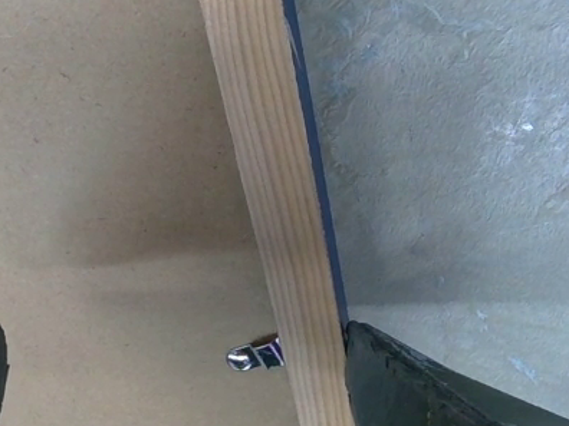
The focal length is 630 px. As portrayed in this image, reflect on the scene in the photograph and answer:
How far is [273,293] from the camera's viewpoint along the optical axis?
5.99 inches

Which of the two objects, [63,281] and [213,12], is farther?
[63,281]

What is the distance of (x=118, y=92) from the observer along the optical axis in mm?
143

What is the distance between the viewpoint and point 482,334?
16.6 centimetres

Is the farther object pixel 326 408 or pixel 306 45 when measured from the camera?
pixel 326 408

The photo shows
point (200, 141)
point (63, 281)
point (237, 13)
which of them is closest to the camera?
point (237, 13)

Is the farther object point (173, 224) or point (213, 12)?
point (173, 224)

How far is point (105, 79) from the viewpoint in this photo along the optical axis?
14.2cm

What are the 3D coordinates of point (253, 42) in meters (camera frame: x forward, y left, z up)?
(0.128, 0.007, 0.035)

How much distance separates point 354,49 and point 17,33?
0.076 meters

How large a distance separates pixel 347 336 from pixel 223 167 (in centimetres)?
5.1

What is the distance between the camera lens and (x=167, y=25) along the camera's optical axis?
13.5cm

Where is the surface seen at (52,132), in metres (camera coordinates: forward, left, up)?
(0.149, 0.058, 0.020)

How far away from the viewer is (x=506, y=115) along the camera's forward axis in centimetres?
13.9

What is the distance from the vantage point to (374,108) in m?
0.141

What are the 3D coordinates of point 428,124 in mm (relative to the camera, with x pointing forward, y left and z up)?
(141, -30, 19)

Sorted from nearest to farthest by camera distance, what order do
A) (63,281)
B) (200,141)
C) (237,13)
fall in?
(237,13), (200,141), (63,281)

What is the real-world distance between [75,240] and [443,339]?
100mm

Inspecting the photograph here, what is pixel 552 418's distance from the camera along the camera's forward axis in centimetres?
9.4

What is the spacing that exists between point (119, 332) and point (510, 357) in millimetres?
105

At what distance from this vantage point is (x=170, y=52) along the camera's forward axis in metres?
0.138
